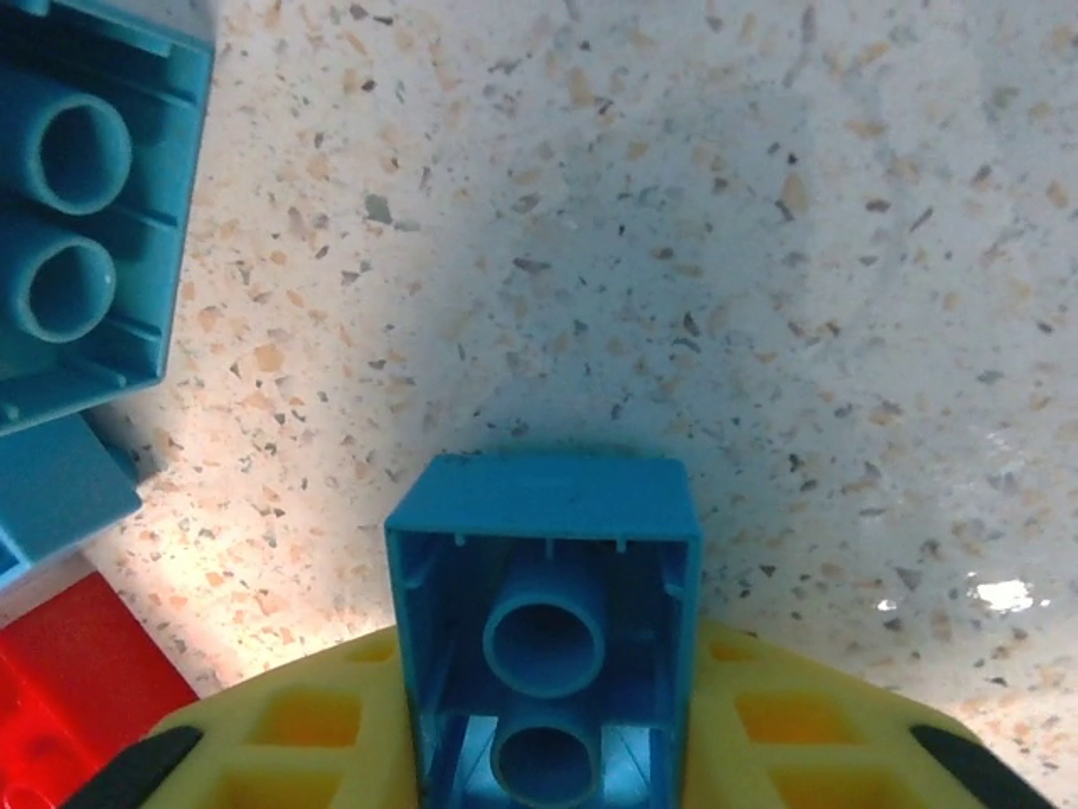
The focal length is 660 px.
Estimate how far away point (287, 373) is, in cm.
9.4
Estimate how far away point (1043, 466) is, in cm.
7.8
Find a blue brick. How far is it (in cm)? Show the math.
Pixel: (544, 572)
Endpoints: (400, 632), (694, 632)
Size in the image = 694 - 400 = 294 px
Physical size: about 3.1 cm
Depth = focal length * physical size / size in the image = 660 * 3.1 / 294 = 7.0 cm
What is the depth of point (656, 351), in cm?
8.3
